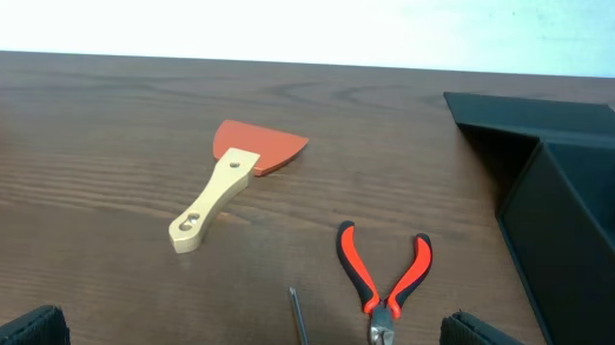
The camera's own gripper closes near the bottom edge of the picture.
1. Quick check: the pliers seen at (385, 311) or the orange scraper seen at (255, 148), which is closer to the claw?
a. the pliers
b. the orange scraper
a. the pliers
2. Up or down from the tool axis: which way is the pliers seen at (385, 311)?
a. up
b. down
b. down
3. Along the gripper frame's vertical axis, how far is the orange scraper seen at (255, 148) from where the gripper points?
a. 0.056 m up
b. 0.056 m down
b. 0.056 m down
